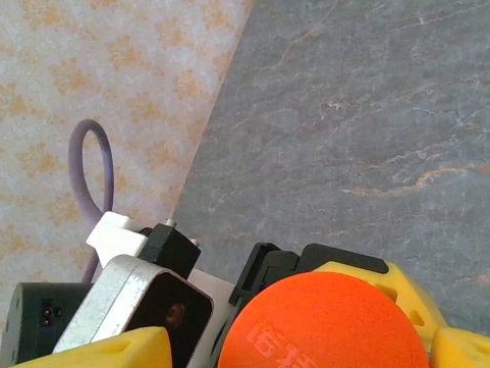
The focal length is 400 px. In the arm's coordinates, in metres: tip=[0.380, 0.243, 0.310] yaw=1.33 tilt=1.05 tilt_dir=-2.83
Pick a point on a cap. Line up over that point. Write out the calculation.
Cap: pixel (324, 362)
Going straight down, the gripper lands at: (301, 346)
Offset right in the image: about 0.005 m
Offset up in the image: about -0.003 m
Image right, in the arm's axes = (cos(yaw), sin(yaw)) = (cos(1.33), sin(1.33)) = (0.238, 0.971)
Image up, in the arm's axes = (-sin(yaw), cos(yaw)) = (-0.971, 0.238)
Move = offset right * image right + offset up * image up = 0.005 * (0.238, 0.971) + (-0.003) * (-0.971, 0.238) = (0.004, 0.004) m
Goal = tip + move = (0.380, 0.243) + (0.004, 0.004) = (0.384, 0.247) m
Length of the move = sqrt(0.004^2 + 0.004^2) = 0.006 m
Already lined up (within 0.02 m)? 0.006 < 0.02, so yes
